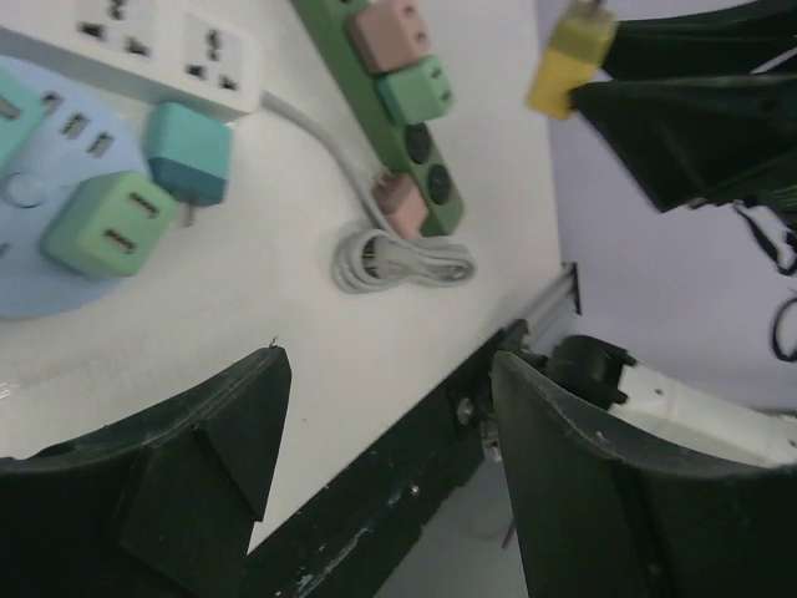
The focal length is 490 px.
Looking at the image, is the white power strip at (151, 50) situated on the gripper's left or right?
Left
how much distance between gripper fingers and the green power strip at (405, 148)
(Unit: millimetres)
Roughly 288 millimetres
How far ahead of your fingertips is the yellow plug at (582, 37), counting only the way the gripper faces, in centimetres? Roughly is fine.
Roughly 15 centimetres
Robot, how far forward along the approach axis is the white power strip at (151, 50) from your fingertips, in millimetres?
Roughly 163 millimetres
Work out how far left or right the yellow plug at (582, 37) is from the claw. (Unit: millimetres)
Right by 83 millimetres
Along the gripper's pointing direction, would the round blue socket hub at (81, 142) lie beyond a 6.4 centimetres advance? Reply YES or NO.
YES
